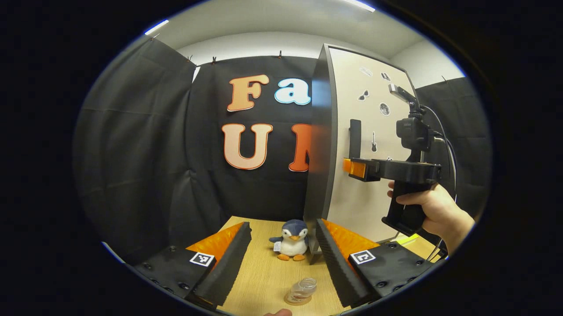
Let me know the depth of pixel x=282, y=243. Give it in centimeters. I'd say 48 centimeters.
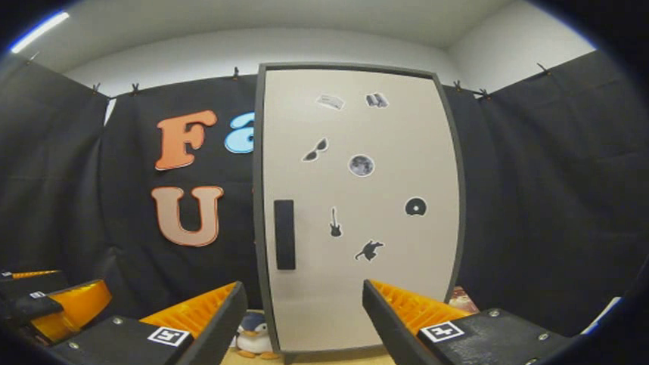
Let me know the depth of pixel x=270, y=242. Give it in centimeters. I'd say 40 centimeters.
